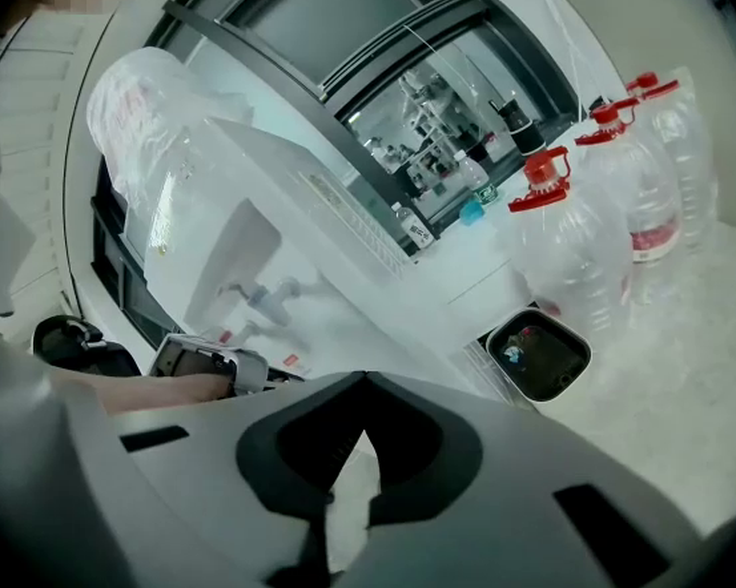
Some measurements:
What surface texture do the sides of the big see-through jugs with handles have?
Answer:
Their sides have moulded ridges.
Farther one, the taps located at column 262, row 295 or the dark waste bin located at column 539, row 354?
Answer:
the dark waste bin
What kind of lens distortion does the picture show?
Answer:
Strong wide-angle, fisheye-like curving
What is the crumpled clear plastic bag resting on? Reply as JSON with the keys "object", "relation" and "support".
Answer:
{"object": "clear plastic bag", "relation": "on", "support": "white appliance with taps"}
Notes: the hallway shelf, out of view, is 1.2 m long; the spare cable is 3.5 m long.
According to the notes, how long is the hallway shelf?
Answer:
The hallway shelf is 1.2 m long.
